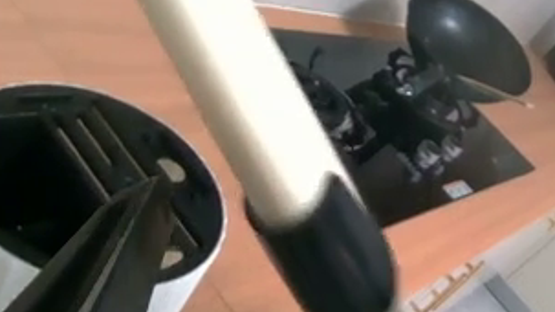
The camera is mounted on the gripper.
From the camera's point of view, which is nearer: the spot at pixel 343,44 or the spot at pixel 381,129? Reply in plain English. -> The spot at pixel 381,129, by the look of it.
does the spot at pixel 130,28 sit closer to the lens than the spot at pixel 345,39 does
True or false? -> True.
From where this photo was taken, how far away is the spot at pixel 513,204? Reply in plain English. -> Looks like 98.2 centimetres.
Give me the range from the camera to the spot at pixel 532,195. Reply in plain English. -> Close to 104.4 centimetres.
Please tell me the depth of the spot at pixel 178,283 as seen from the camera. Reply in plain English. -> Its depth is about 27.7 centimetres.
